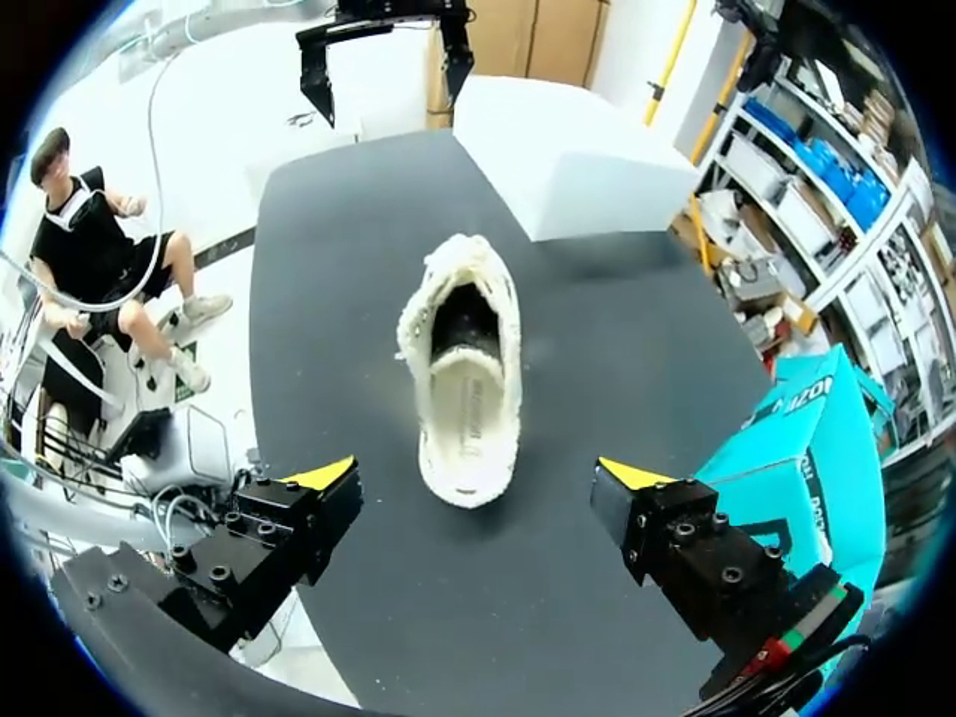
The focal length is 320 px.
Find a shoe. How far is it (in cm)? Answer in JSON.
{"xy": [465, 372], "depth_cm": 23.5}
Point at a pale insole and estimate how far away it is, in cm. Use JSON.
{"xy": [465, 411], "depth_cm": 24.7}
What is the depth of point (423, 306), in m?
0.218
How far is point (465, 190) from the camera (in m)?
0.449
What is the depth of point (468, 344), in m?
0.233
